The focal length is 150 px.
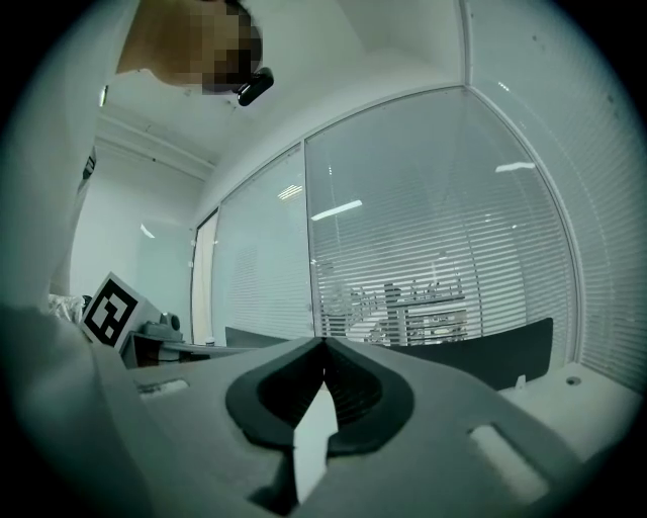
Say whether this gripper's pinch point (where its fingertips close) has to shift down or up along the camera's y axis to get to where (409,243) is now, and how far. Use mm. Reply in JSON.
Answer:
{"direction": "up", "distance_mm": 112}

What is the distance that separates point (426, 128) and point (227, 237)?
1.692m

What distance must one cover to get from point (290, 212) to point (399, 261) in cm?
68.6

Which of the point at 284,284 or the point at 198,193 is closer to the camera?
the point at 284,284

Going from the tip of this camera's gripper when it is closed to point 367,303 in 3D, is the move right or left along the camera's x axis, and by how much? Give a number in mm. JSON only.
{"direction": "right", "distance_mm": 185}

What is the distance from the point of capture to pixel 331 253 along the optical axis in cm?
73.8

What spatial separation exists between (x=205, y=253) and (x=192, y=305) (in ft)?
2.514

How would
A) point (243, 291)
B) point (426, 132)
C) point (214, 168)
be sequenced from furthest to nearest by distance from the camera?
point (214, 168) > point (243, 291) > point (426, 132)

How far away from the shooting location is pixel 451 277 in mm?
471

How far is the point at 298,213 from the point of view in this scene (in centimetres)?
88.5

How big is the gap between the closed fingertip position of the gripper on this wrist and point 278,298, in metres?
0.805

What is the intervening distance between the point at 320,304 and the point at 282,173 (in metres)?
0.978

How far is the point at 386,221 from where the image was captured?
0.628m

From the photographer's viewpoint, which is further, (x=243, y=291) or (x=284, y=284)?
(x=243, y=291)

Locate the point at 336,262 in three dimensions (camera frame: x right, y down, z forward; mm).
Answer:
(52, 21, 716)

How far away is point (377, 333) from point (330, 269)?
13.89 inches

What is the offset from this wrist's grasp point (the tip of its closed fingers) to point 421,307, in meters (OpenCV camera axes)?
(0.371, 0.133, 0.404)

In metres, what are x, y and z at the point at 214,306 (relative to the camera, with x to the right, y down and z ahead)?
(-1.046, 0.456, 1.234)

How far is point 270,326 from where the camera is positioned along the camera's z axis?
84.3cm

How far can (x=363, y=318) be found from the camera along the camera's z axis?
2.004 feet

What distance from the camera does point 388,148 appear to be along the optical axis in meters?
0.670

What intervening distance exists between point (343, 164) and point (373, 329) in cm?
86.3

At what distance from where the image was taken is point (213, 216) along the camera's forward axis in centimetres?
170.1

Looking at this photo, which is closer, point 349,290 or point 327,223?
point 349,290

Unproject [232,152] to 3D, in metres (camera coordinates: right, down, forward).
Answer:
(-1.381, -1.572, 1.797)

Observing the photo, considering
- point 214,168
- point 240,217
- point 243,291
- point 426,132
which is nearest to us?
point 426,132

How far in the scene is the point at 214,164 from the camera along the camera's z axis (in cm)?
212.6
